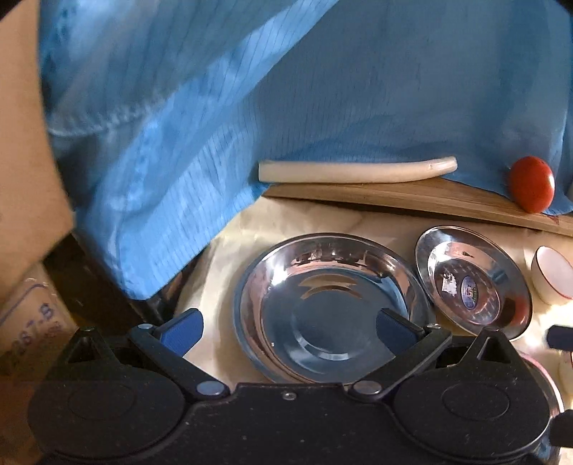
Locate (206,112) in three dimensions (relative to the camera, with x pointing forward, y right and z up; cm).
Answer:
(11.9, -4.3, 6.8)

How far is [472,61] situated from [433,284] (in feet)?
0.829

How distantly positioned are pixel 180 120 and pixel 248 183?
132 millimetres

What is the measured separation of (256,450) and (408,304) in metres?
0.199

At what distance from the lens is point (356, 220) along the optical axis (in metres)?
0.304

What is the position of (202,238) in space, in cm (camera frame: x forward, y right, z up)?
(21.1, -7.2, 0.6)

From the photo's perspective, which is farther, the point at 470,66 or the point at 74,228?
the point at 470,66

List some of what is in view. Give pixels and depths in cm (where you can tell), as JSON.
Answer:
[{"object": "wooden board", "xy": [429, 200], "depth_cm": 24.7}, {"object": "red tomato", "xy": [531, 184]}, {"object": "large steel plate", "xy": [331, 307], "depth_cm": 22.6}, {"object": "smaller steel plate", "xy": [472, 282], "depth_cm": 24.5}, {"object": "pale stick", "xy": [358, 170], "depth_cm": 24.8}, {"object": "cream-covered desk", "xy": [229, 250], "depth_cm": 25.9}]

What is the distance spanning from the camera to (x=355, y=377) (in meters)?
0.177

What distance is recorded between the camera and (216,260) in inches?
9.49

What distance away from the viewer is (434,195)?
251mm

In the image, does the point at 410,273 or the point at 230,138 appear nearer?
the point at 230,138

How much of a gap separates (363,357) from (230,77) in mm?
208

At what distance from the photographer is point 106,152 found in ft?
0.267

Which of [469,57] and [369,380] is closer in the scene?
[369,380]

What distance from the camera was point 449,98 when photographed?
0.736ft

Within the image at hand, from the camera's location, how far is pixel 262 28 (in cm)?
10.0

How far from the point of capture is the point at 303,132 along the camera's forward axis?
241mm
